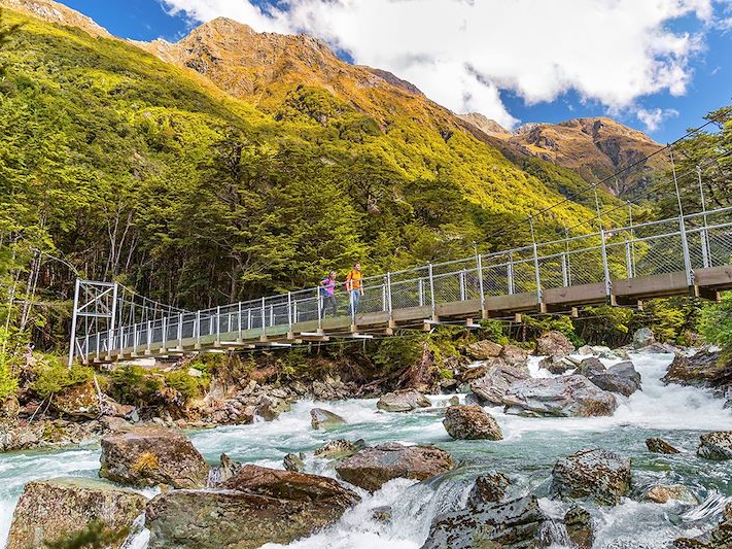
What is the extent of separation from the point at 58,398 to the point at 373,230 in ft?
67.5

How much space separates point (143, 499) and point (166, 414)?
37.3 ft

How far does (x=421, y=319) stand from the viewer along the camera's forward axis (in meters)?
12.8

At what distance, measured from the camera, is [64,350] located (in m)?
24.6

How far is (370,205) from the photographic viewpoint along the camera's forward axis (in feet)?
116

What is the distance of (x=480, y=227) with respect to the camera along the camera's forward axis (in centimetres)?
3800

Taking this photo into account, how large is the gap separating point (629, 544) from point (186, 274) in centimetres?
2793

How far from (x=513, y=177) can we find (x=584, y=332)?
3585 centimetres

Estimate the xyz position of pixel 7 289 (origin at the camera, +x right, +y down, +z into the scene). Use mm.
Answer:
(-12017, 515, 18163)

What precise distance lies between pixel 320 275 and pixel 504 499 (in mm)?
18652

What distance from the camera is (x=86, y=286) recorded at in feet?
86.6

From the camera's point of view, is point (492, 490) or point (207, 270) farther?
point (207, 270)

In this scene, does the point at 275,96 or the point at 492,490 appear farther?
the point at 275,96

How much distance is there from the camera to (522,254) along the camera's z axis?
31.2 metres

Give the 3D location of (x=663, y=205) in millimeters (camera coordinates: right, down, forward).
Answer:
(13385, -3107, 23487)

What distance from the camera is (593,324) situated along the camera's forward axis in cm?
3928

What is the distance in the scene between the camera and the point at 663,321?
120 ft

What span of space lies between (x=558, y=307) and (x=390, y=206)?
82.2 feet

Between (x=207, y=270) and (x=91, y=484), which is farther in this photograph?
(x=207, y=270)

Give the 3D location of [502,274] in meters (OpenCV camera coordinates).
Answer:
(3.16, 0.00, 12.13)

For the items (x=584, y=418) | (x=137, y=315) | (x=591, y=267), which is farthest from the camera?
(x=137, y=315)

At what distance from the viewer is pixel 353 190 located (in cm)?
3582

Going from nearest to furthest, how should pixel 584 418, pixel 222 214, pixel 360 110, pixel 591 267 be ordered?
pixel 591 267 → pixel 584 418 → pixel 222 214 → pixel 360 110
